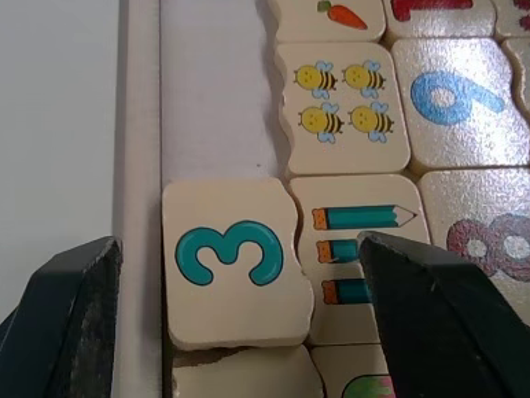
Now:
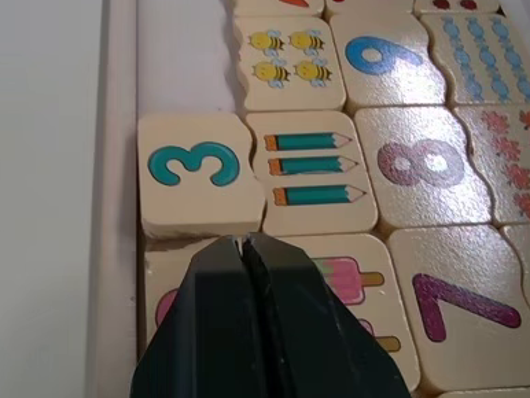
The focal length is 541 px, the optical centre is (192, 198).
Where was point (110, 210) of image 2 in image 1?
[131, 306]
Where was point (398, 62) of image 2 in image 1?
[475, 107]
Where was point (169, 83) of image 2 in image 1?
[199, 131]
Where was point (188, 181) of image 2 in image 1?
[223, 279]
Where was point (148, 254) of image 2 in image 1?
[176, 371]
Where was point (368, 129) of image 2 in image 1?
[436, 200]
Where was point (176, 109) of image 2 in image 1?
[207, 168]
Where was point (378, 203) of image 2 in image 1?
hidden
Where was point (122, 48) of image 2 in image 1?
[143, 83]
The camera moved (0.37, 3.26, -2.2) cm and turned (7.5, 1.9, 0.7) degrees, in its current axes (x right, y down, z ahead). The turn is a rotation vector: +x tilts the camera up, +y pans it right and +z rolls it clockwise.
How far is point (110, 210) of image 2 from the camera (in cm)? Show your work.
In image 1: (131, 306)
Lens distortion: small
With the camera's turn undone = (131, 306) rotated by (-7.5, -1.9, -0.7) degrees = (112, 384)
Shift in y = 384 - 210 = 174 px
Pixels from centre = 384 - 198 = 186 px
Depth = (focal length × move down - pixels from centre × move ahead) / shift = (541 × 3.26 - 186 × (-2.2)) / 174 = (1763.66 - (-409.2)) / 174 = 2172.86 / 174 = 12.5 cm
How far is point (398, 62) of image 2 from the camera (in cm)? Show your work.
In image 1: (475, 107)
Lens distortion: small
With the camera's turn undone = (475, 107) rotated by (-7.5, -1.9, -0.7) degrees = (448, 176)
Shift in y = 176 - 62 = 114 px
Pixels from centre = 176 - 198 = -22 px
Depth = (focal length × move down - pixels from centre × move ahead) / shift = (541 × 3.26 - (-22) × (-2.2)) / 114 = (1763.66 - 48.4) / 114 = 1715.26 / 114 = 15.0 cm
